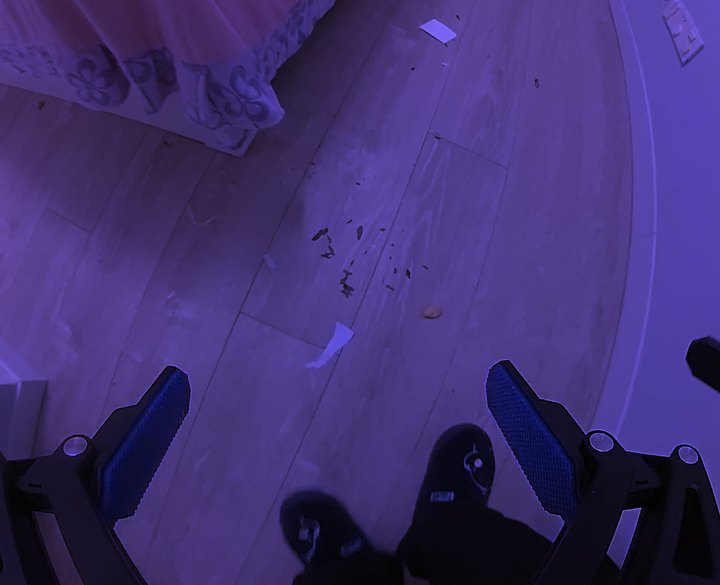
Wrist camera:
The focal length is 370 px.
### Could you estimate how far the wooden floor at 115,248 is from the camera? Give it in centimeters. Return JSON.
{"result_cm": 54.2}

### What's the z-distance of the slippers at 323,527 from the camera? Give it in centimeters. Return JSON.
{"result_cm": 46.0}

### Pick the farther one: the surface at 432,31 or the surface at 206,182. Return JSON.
{"result": "surface at 432,31"}

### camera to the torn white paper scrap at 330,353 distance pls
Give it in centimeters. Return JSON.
{"result_cm": 54.8}

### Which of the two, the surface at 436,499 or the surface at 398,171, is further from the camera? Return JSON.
{"result": "surface at 398,171"}

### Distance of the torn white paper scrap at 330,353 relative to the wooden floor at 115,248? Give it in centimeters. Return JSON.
{"result_cm": 42.6}

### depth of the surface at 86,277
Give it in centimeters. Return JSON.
{"result_cm": 52.5}

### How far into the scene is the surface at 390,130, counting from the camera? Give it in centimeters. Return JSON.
{"result_cm": 62.0}

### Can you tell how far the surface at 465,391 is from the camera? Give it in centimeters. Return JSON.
{"result_cm": 54.0}

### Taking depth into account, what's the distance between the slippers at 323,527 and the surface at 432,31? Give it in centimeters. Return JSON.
{"result_cm": 99.8}

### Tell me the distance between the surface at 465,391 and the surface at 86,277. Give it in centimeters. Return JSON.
{"result_cm": 68.5}

